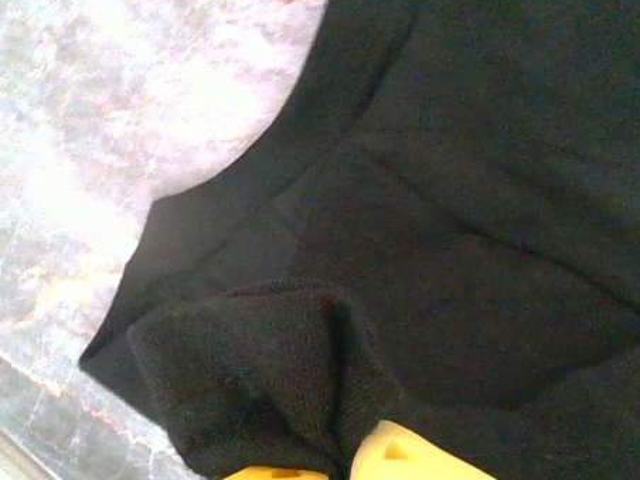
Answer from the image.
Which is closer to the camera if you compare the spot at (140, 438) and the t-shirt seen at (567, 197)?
The t-shirt seen at (567, 197)
